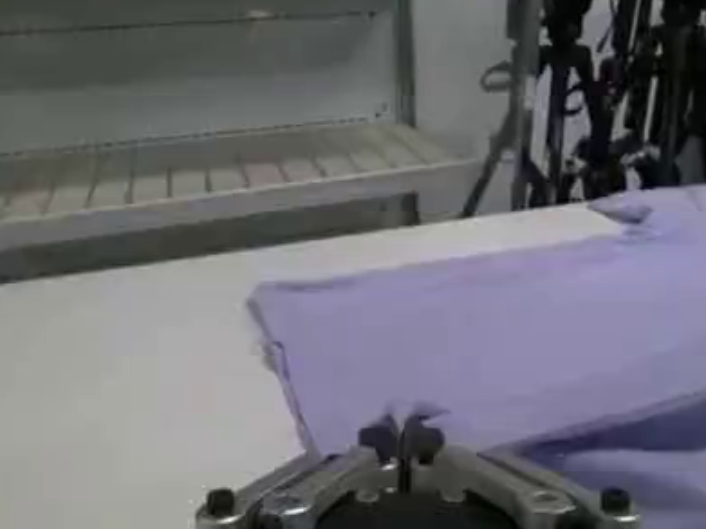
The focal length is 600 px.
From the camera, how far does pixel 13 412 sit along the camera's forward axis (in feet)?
1.06

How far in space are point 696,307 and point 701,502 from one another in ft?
0.61

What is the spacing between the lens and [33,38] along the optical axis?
1.05 meters

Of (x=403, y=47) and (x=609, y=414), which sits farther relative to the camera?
(x=403, y=47)

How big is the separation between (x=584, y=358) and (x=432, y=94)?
39.75 inches

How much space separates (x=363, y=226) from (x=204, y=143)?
0.38m

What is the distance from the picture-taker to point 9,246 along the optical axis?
32.25 inches

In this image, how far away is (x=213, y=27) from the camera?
112.5cm

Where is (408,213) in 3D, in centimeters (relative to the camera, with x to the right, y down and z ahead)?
(12.5, -11.2, 133.4)

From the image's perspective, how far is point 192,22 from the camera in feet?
3.65

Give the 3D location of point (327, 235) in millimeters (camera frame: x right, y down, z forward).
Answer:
(-55, -62, 1306)

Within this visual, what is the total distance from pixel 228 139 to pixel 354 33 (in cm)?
32.6

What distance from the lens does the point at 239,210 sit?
885 millimetres

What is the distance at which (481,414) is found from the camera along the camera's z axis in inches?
11.84

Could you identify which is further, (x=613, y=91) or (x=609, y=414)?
(x=613, y=91)

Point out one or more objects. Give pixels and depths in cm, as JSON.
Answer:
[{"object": "T-shirt", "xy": [596, 333], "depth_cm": 36.7}]

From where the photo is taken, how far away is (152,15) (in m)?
1.09

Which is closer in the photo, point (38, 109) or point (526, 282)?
point (526, 282)
